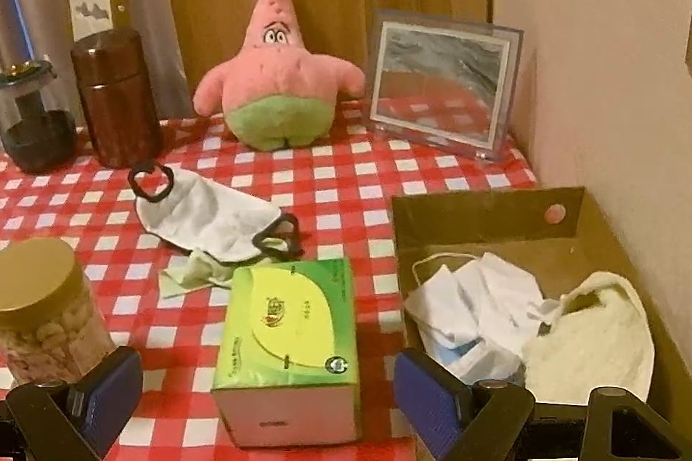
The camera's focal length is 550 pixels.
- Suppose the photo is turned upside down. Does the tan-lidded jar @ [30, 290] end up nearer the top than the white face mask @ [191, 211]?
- Yes
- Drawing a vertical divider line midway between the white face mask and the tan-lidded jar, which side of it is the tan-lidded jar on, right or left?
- Left
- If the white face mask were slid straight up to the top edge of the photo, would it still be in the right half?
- No
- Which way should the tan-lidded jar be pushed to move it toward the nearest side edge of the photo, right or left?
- Left
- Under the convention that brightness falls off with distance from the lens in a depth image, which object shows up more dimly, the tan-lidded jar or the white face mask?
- The white face mask
